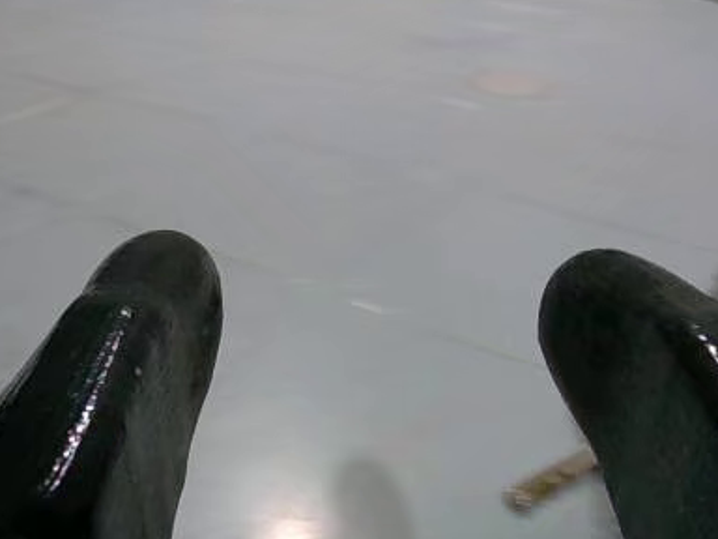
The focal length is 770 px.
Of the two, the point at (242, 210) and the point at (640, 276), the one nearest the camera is the point at (640, 276).
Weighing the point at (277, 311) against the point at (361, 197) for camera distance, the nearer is the point at (277, 311).
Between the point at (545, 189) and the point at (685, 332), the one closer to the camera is the point at (685, 332).
